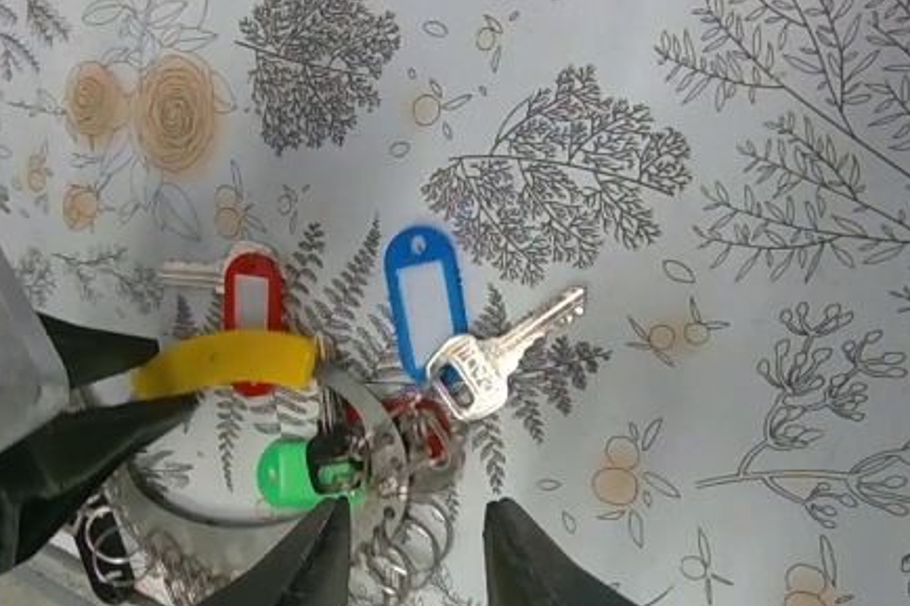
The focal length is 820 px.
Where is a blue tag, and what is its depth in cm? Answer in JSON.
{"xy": [422, 271], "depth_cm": 24.8}
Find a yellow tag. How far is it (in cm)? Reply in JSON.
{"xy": [235, 355], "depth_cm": 26.9}
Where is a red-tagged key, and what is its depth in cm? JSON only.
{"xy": [254, 286], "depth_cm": 27.3}
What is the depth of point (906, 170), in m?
0.188
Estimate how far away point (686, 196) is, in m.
0.211
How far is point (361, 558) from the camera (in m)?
0.273
